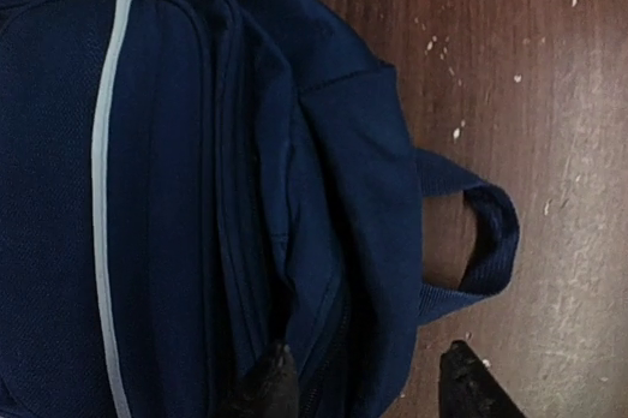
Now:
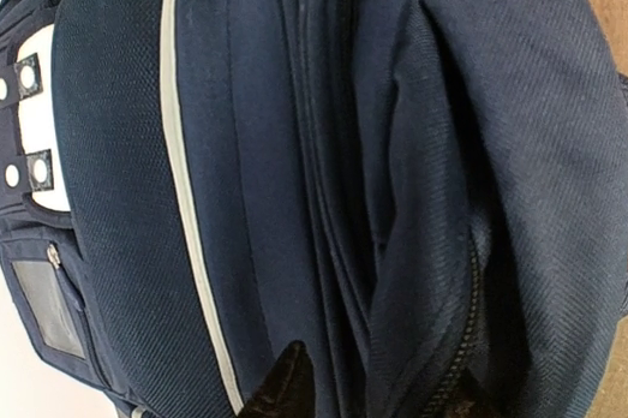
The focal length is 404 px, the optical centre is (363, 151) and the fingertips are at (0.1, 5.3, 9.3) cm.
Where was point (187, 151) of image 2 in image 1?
[109, 175]
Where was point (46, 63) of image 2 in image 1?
out of view
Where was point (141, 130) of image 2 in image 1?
[66, 149]
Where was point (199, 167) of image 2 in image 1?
[117, 187]
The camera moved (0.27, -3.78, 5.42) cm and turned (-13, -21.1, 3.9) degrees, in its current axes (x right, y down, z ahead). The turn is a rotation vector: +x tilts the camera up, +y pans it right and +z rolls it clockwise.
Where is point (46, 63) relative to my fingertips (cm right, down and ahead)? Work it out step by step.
Match in image 1: out of view, so can't triangulate
Depth ≈ 17.4 cm
Right of the camera ≈ -17.7 cm
Down from the camera ≈ -4.9 cm
From the fingertips = (right, down, depth) - fingertips = (-17.7, -4.9, 17.4) - (0.1, 5.3, 9.3) = (-17.8, -10.2, 8.1) cm
Between the fingers? no
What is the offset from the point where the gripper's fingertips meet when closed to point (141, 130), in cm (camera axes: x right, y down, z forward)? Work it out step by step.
Match in image 1: (66, 149)
Lens distortion: too large to triangulate
Depth ≈ 14.6 cm
Right of the camera ≈ -8.9 cm
Down from the camera ≈ -0.8 cm
From the fingertips = (right, down, depth) - fingertips = (-8.9, -0.8, 14.6) - (0.1, 5.3, 9.3) = (-9.0, -6.1, 5.3) cm
Between the fingers? no
